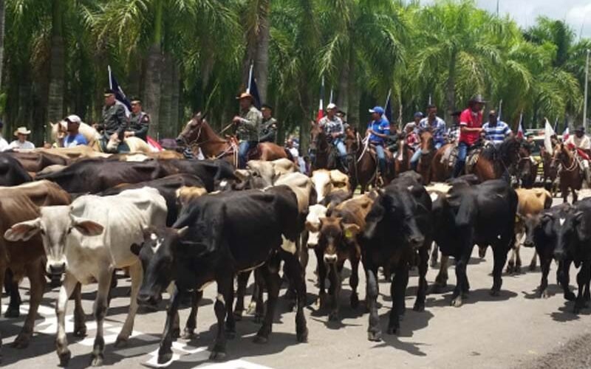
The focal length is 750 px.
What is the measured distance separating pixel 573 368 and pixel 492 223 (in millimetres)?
3606

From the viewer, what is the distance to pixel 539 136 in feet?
119

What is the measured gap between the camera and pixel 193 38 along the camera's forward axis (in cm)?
2209

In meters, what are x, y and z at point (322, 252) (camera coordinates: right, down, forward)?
(0.33, 0.82, 9.20)

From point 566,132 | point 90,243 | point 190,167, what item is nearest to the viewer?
point 90,243

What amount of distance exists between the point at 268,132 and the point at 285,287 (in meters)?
5.53

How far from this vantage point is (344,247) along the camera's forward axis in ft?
29.7

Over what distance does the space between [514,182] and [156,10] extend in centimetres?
1061

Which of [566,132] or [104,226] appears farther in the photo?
[566,132]

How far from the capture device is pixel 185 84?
34312mm

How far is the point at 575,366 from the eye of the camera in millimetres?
7668

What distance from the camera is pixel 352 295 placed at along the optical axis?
385 inches

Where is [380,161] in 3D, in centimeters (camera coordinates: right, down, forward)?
(200, -53, 1784)

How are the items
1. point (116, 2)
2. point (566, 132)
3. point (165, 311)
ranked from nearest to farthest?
point (165, 311) → point (116, 2) → point (566, 132)

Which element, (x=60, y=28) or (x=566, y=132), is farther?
(x=566, y=132)

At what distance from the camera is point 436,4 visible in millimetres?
39625

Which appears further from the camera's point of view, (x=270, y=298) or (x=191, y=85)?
(x=191, y=85)

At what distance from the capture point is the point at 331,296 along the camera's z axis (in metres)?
9.47

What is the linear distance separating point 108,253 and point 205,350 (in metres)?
1.42

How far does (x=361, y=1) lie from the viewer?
30.5m

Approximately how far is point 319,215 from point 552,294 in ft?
13.1

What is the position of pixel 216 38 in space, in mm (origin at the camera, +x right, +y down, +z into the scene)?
(-2298, -4283, 22031)

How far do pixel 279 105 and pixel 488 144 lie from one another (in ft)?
71.9
